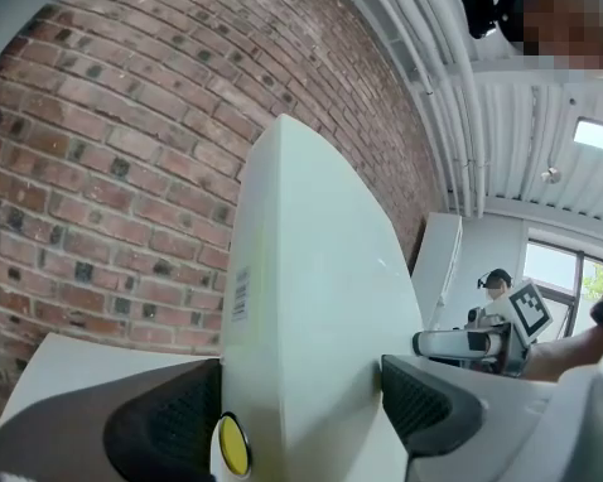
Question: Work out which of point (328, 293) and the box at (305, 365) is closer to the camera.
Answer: the box at (305, 365)

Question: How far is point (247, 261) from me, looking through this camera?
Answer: 91 mm

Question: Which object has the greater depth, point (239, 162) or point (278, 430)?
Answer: point (239, 162)

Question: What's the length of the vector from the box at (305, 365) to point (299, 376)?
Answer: 5 mm

